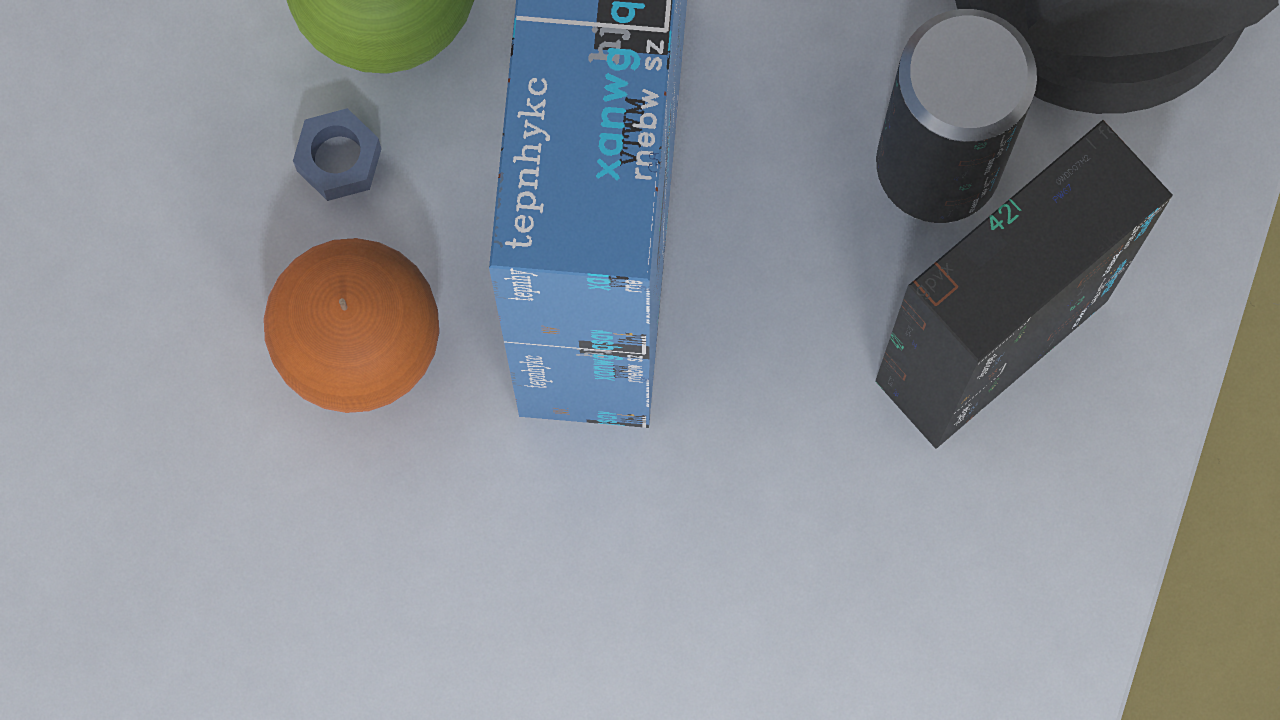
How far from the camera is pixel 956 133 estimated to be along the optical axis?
1.236 meters

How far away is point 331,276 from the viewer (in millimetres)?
1294

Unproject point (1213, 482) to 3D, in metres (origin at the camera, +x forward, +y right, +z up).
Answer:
(2.096, 0.371, -0.079)

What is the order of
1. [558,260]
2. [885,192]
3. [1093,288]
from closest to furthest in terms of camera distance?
[558,260], [1093,288], [885,192]

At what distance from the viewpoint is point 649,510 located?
4.393 ft

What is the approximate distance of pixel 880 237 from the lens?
53.67 inches

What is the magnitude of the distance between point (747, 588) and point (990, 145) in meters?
0.216

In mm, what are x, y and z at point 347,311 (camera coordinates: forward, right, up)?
(1289, -116, 19)

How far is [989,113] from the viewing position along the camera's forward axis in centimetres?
123.5

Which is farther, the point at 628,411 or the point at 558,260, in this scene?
the point at 628,411

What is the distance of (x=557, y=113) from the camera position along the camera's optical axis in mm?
1100

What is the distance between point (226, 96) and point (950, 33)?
32.5 cm

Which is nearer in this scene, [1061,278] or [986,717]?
[1061,278]

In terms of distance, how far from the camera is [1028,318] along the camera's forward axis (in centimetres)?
117.7

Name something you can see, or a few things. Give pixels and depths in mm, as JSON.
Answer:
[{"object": "nut", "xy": [326, 131], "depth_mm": 1361}]

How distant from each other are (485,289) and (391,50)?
0.357ft

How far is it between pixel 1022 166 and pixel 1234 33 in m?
0.104

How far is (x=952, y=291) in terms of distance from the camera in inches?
46.38
